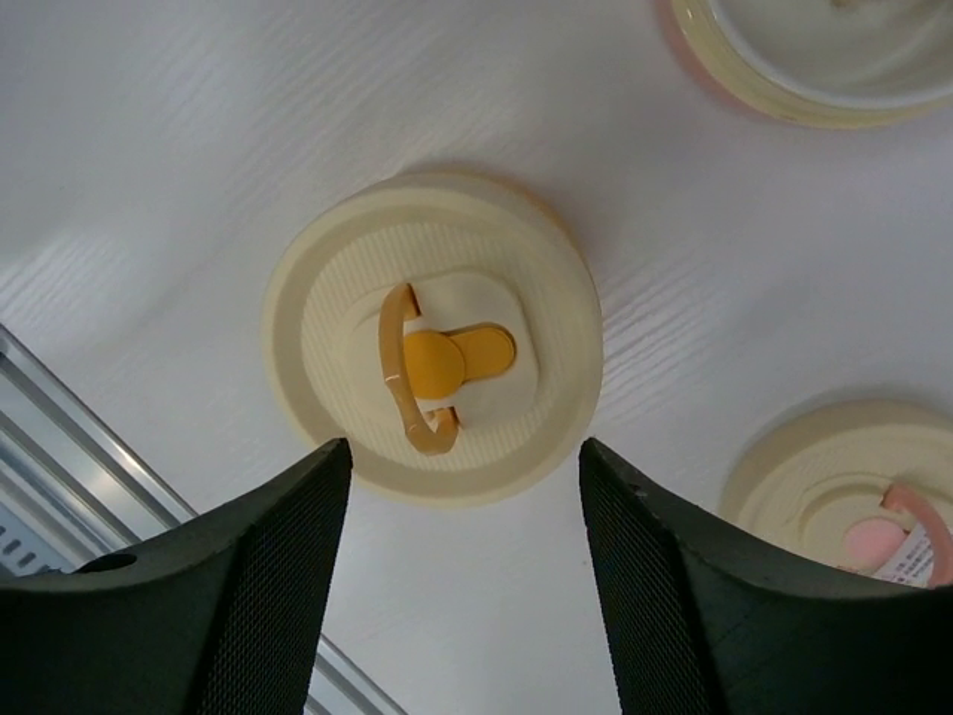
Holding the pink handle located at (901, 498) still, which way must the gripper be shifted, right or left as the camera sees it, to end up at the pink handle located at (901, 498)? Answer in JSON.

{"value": "right"}

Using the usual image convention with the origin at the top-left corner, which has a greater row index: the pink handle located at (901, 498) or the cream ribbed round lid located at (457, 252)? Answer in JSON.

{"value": "the pink handle"}

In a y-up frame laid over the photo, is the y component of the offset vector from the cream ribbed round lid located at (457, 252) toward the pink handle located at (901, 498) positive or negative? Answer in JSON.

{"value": "negative"}

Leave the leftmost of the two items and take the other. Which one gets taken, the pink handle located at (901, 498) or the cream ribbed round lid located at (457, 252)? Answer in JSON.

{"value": "the pink handle"}

